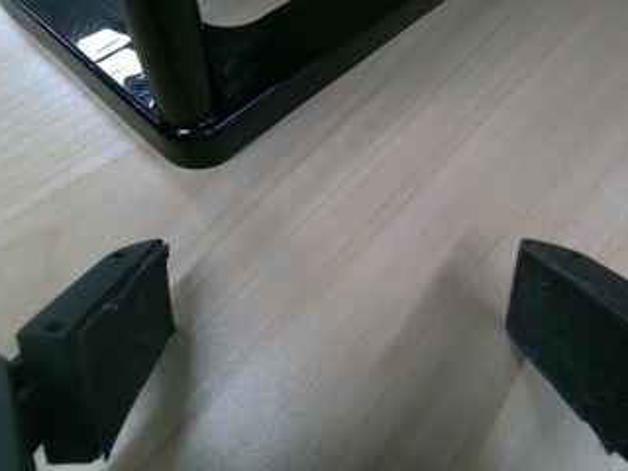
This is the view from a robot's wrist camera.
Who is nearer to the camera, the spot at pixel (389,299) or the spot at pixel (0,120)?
the spot at pixel (389,299)

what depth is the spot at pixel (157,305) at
3.3 in

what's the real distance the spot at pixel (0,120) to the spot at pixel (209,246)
3.2 in

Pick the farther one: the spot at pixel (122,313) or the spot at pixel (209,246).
the spot at pixel (209,246)

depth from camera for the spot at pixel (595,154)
5.2 in

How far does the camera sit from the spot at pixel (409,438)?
3.6 in

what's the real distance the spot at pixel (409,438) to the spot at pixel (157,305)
2.4 in

